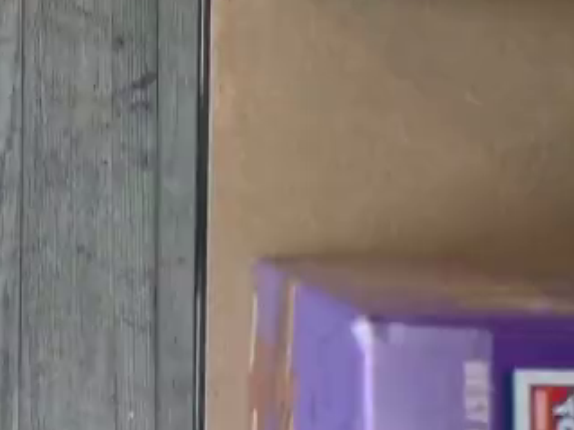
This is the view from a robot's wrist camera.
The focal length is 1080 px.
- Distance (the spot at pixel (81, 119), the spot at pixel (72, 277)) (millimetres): 55
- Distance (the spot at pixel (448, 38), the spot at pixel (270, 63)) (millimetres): 51
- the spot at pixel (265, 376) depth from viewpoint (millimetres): 263
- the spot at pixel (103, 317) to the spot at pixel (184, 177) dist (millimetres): 57
